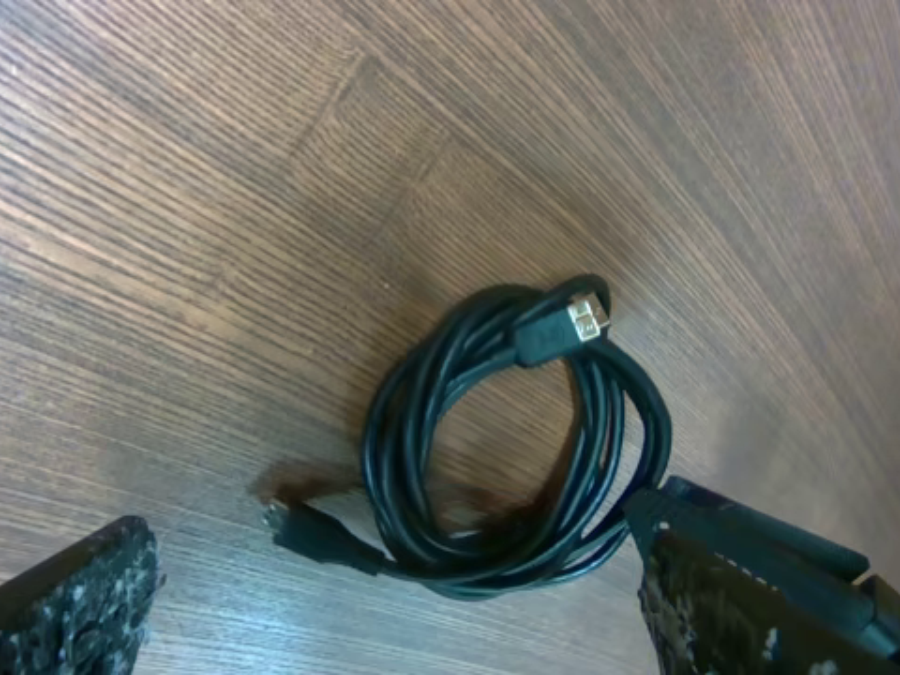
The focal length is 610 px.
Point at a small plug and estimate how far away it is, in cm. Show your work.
Position in the image: (314, 535)
Endpoints: (265, 514), (384, 563)
Apparent size = √((384 − 265)² + (563 − 514)²) = 129 px
Actual size ≈ 4.8 cm
Depth = focal length × actual size / apparent size = 610 × 4.8 / 129 = 22.7 cm
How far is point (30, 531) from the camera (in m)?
0.17
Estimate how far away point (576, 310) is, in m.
0.19
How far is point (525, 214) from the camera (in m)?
0.22
